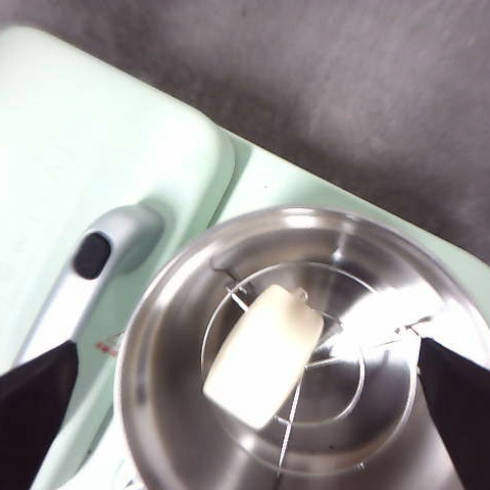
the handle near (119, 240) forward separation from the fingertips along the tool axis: 97 mm
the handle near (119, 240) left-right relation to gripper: left
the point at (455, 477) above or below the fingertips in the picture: below
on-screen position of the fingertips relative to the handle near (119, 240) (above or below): below
